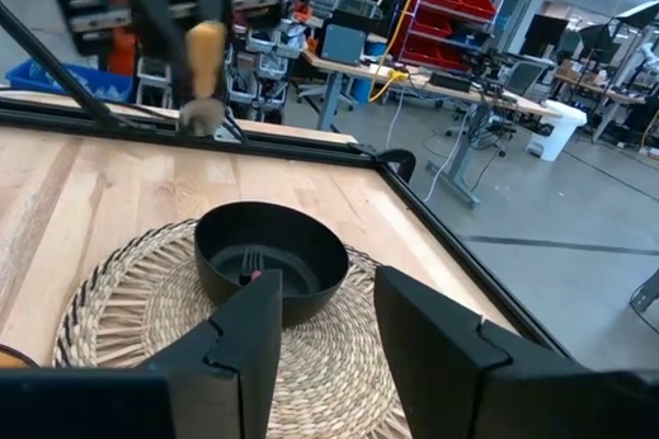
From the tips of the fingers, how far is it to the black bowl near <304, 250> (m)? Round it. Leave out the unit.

0.37

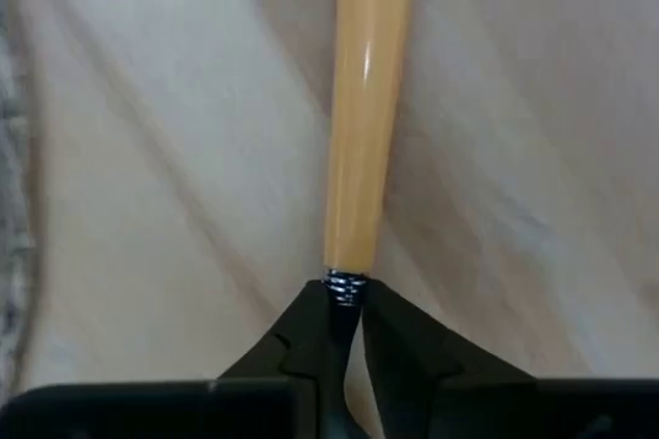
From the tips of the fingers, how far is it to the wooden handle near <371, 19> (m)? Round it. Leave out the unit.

0.07

